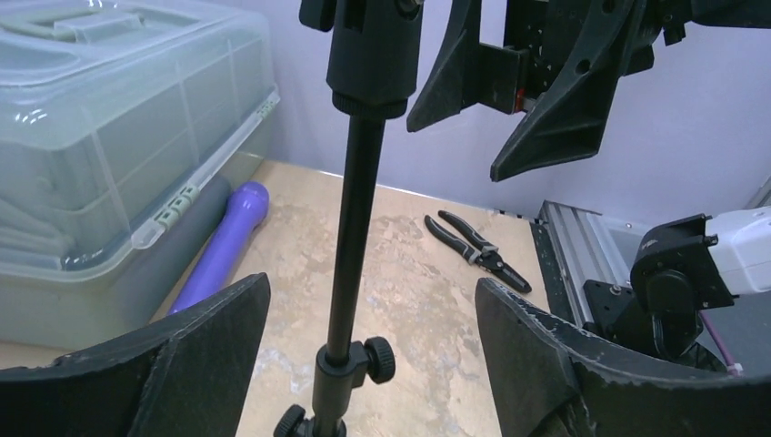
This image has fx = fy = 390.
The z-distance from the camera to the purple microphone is 0.460 m.
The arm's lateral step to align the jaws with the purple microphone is 0.160 m to the left.
